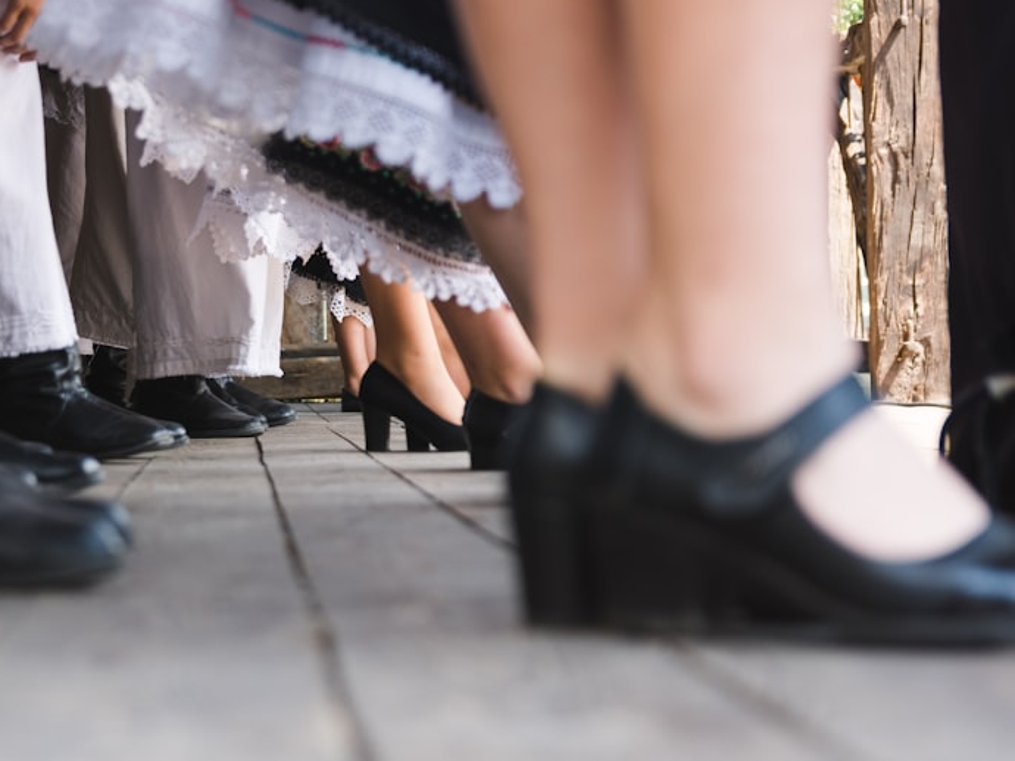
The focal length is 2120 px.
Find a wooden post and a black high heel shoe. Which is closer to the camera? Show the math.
Wooden post: at (906, 190), depth ~ 409.6 cm
Black high heel shoe: at (555, 507), depth ~ 115.5 cm
Compare the depths: 115.5 < 409.6
Closer to the camera: black high heel shoe
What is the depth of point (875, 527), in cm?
113.4
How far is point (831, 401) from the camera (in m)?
1.136
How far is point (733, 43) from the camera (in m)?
1.131
